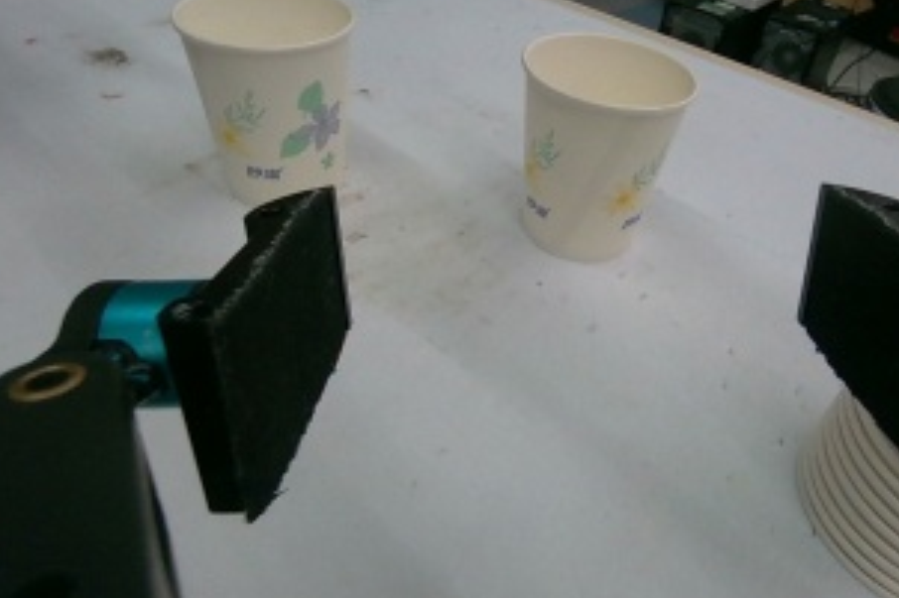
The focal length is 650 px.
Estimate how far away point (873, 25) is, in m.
2.665
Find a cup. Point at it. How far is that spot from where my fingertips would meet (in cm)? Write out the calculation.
Where the fingertips would meet: at (574, 298), depth ≈ 11.2 cm
Cup: at (263, 114), depth ≈ 25.8 cm
Ahead = object depth - fingertip depth = 25.8 - 11.2 = 14.6 cm
Right of the fingertips ≈ -11.3 cm
Down from the fingertips ≈ -6.5 cm
Straight-line distance = √(ahead² + right² + down²) = √(14.6² + (-11.3)² + (-6.5)²) = 19.6 cm
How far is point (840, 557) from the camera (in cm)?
19.3
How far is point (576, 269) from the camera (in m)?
0.287
